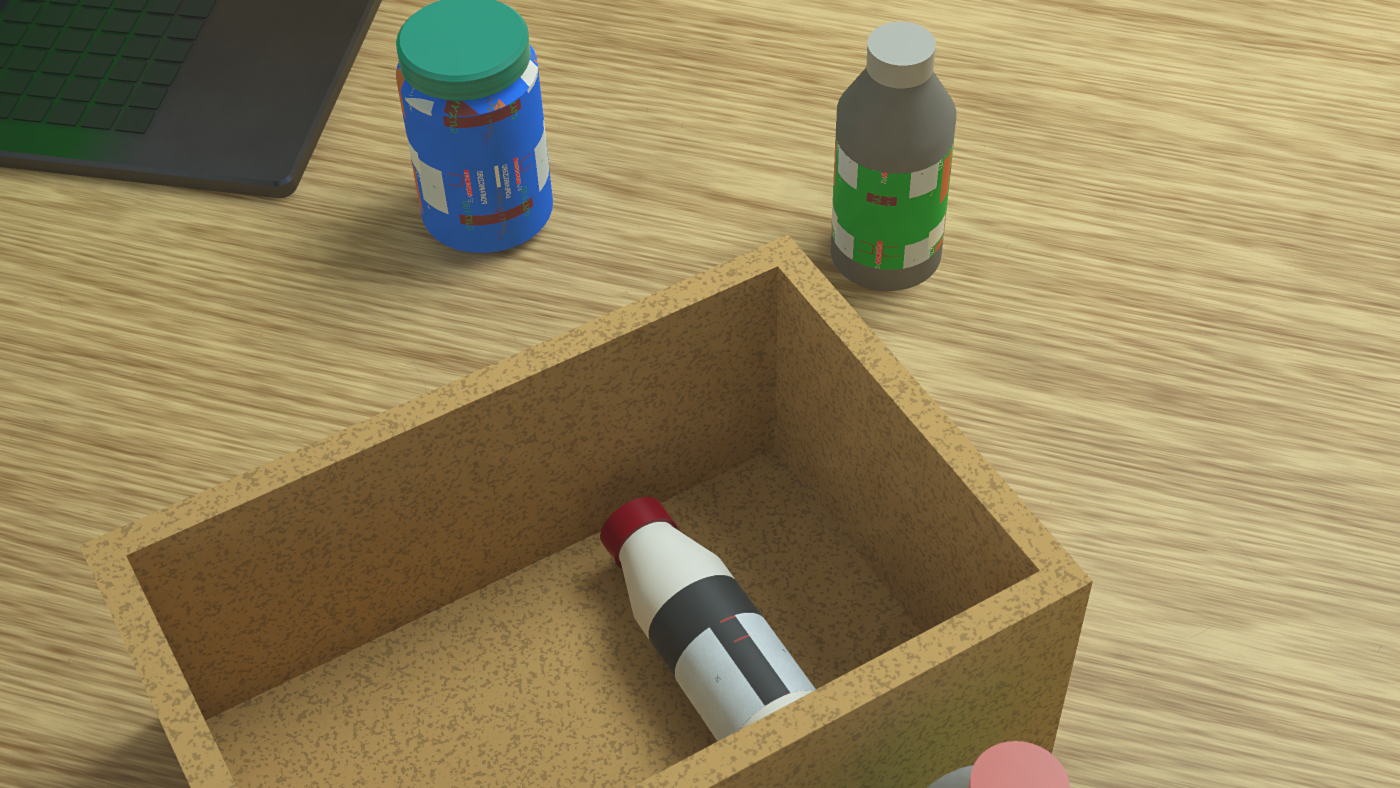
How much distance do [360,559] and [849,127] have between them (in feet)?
0.96

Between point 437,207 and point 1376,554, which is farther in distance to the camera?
point 437,207

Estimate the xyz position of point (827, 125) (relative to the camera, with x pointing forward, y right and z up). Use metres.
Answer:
(0.997, 0.067, 0.141)

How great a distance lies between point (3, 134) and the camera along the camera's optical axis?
3.244 feet

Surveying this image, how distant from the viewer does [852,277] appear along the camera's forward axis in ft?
3.02

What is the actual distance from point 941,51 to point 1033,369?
230mm

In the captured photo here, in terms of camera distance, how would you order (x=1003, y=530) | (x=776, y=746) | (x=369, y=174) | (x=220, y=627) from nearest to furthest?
(x=776, y=746) < (x=1003, y=530) < (x=220, y=627) < (x=369, y=174)

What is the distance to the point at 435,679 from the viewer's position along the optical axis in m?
0.78

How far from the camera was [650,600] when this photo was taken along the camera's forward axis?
0.76 meters

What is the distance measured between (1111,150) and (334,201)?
1.309 ft

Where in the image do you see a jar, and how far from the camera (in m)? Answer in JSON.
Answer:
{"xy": [474, 124], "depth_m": 0.871}

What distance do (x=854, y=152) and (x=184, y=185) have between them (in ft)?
1.15

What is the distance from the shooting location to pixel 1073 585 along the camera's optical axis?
0.66 metres

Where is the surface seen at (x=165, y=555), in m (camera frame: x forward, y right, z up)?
(0.691, -0.194, -0.059)

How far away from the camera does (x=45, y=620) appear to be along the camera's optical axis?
807 mm

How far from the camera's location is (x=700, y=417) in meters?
0.81

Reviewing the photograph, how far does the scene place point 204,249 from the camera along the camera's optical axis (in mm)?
948
